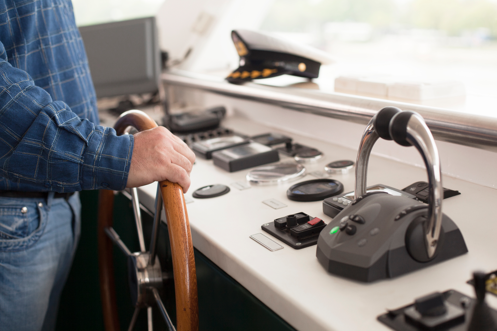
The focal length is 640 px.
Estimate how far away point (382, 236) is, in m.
0.923
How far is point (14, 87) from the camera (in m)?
1.099
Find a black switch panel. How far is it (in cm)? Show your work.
Pixel: (296, 230)
Opposite edges: (261, 227), (323, 228)
Apparent size = sqrt((323 - 261)^2 + (228 - 227)^2) = 62 px
Actual size ≈ 10.6 cm
Distance from the camera = focal length * actual size / apparent size = 640 * 10.6 / 62 = 109.4 cm
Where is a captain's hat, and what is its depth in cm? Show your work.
Pixel: (273, 57)
Opposite edges: (238, 54), (333, 61)
Apparent size = sqrt((333 - 238)^2 + (61 - 54)^2) = 95 px
Actual size ≈ 27.4 cm
Distance from the camera = focal length * actual size / apparent size = 640 * 27.4 / 95 = 184.6 cm
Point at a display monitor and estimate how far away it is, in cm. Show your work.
Pixel: (123, 56)
Opposite edges: (104, 23), (143, 92)
Apparent size = sqrt((143 - 104)^2 + (92 - 23)^2) = 79 px
Actual size ≈ 26.9 cm
Distance from the camera = focal length * actual size / apparent size = 640 * 26.9 / 79 = 217.9 cm
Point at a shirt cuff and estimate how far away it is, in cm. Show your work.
Pixel: (106, 160)
Opposite edges: (100, 189), (114, 129)
Apparent size = sqrt((114 - 100)^2 + (189 - 129)^2) = 62 px
Actual size ≈ 10.4 cm
Distance from the camera = focal length * actual size / apparent size = 640 * 10.4 / 62 = 107.4 cm
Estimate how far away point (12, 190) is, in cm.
131.1
